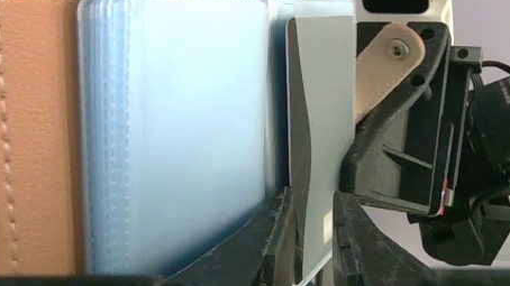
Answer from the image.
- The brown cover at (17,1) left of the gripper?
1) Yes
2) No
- 1)
